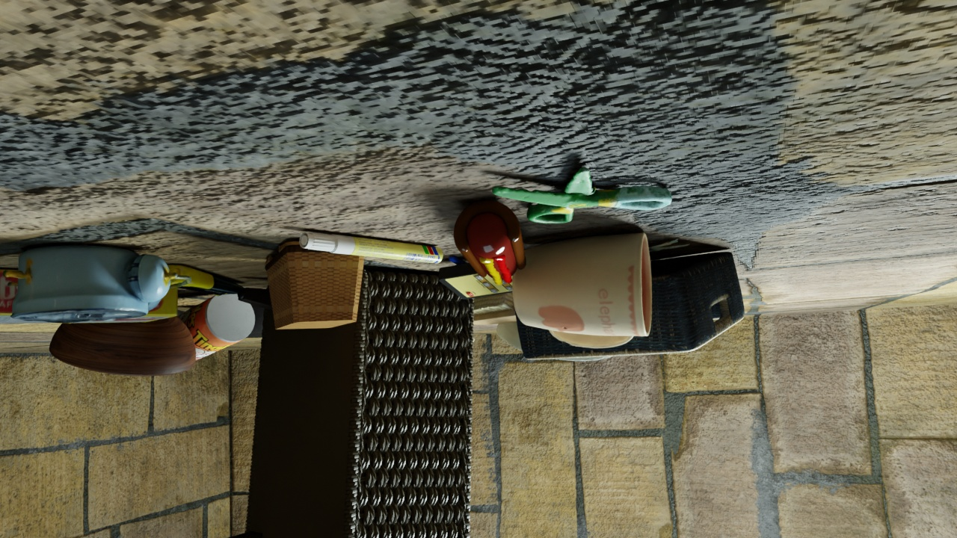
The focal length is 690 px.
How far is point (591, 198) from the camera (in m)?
0.387
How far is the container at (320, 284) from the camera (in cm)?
56.1
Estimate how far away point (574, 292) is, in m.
0.526
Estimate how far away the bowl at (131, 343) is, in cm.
76.6
